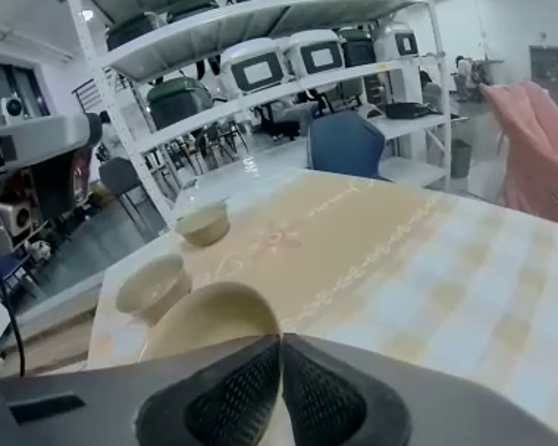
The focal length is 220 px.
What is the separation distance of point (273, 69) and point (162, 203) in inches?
33.35

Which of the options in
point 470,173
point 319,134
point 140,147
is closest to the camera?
point 140,147

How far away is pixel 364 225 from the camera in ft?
1.060

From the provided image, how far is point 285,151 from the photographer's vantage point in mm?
1454

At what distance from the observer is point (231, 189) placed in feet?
3.691

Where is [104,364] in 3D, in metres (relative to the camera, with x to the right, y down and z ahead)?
(-0.247, 0.199, 0.233)

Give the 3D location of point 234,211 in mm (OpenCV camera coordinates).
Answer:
(-108, -27, 526)

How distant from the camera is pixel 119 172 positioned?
220.1cm

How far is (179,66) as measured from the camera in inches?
47.76

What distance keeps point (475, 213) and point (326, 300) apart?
0.819 feet

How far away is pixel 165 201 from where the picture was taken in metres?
1.019

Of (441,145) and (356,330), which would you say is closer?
(356,330)

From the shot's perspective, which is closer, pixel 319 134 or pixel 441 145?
pixel 319 134

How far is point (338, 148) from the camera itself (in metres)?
1.086

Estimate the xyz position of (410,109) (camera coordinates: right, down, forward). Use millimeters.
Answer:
(937, -820, 1344)

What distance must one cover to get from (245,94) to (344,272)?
97.7 centimetres

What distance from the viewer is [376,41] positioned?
108.7 cm

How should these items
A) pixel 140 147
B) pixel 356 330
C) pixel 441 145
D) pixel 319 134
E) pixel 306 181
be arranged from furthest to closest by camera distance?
pixel 441 145, pixel 319 134, pixel 140 147, pixel 306 181, pixel 356 330

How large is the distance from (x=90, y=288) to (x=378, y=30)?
3.057m

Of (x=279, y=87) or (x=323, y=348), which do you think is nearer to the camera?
(x=323, y=348)

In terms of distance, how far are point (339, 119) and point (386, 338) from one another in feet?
3.808

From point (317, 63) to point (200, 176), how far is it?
1.071m

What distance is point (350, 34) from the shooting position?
1.039 m
